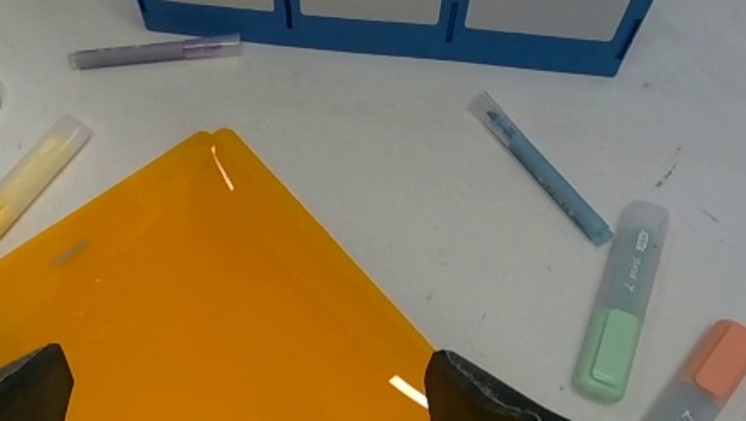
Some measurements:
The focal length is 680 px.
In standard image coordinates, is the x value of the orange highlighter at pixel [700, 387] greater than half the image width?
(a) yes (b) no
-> (a) yes
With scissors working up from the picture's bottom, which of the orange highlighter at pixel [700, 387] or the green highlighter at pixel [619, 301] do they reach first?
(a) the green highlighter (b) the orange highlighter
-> (b) the orange highlighter
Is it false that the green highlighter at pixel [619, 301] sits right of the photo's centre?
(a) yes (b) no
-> (b) no
